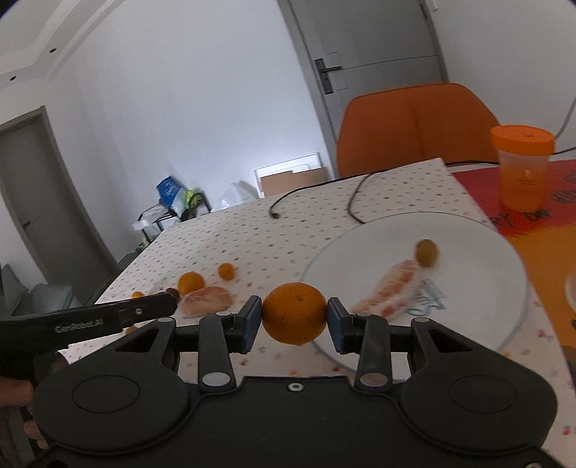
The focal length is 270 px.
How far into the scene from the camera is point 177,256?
0.49m

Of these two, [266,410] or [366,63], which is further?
[366,63]

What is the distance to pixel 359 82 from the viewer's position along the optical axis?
1403mm

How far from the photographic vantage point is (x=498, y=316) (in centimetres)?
15.7

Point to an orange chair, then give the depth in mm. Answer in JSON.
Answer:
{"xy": [413, 122], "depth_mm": 639}

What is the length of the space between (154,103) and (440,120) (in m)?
1.93

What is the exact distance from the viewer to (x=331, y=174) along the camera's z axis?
5.758ft

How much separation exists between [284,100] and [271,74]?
195 millimetres

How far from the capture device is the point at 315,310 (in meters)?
0.13

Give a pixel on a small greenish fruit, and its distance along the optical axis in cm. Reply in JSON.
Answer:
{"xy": [427, 252], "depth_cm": 24.9}

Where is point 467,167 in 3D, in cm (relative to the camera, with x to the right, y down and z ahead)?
(34.0, -14.0, 44.5)

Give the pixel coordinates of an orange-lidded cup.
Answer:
[523, 167]

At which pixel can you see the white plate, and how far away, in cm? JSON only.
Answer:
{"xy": [478, 252], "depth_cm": 22.2}

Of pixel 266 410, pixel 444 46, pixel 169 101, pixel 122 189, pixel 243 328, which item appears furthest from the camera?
pixel 122 189

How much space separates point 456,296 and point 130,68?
2.39m

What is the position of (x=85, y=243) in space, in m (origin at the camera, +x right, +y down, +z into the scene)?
(-2.152, 0.055, 2.139)

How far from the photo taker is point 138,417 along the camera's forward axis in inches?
1.49

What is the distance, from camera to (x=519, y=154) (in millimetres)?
238

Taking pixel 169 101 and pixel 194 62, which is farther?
pixel 169 101

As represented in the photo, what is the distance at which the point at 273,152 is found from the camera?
175.4 cm

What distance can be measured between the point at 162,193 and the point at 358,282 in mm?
1875
